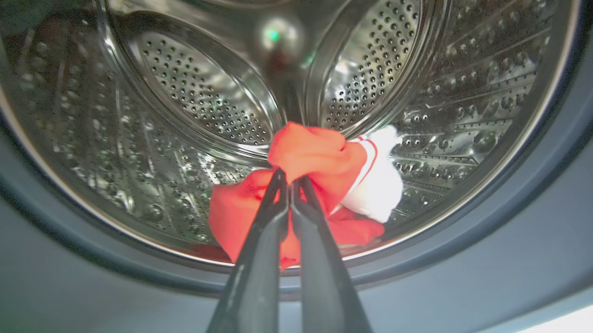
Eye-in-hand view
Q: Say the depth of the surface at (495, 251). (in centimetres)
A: 15.8 cm
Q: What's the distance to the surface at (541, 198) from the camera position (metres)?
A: 0.136 m
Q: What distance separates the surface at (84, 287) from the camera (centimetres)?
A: 13.5 cm
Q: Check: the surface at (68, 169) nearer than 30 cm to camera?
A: yes
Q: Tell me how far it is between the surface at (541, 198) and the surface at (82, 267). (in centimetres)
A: 29.6 cm
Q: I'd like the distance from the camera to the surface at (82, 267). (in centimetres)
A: 13.9 cm
